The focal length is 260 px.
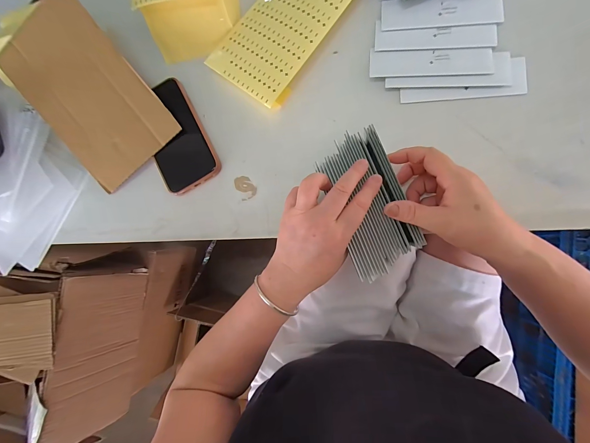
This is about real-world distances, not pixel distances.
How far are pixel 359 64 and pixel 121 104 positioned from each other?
12.26 inches

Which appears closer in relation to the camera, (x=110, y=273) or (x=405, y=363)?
(x=405, y=363)

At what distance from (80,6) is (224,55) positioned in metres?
0.181

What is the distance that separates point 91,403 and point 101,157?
533 millimetres

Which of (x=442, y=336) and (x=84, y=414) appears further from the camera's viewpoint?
(x=84, y=414)

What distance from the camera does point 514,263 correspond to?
0.227 metres

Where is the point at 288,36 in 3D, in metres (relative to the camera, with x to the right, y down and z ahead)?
(-0.008, -0.229, 0.326)

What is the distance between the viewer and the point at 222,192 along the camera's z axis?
344 millimetres

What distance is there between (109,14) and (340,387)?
621 millimetres

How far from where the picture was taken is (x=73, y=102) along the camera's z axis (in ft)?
1.151

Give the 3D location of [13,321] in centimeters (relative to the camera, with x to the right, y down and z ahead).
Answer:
(-62.7, 22.2, 58.7)

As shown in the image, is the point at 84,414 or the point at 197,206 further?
the point at 84,414

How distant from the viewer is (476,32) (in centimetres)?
30.8

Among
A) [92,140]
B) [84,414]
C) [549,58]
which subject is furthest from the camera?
[84,414]

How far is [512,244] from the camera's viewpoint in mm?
225

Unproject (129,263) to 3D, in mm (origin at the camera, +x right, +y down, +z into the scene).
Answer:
(-415, 105, 661)

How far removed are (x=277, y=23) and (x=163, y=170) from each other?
0.781 feet

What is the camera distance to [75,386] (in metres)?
0.522

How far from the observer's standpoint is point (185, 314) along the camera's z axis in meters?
0.814

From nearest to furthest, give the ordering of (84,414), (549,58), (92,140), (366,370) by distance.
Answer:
1. (366,370)
2. (549,58)
3. (92,140)
4. (84,414)

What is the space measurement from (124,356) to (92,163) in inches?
18.93

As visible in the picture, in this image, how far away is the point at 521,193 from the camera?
0.291 metres

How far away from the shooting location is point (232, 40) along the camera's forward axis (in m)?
0.341
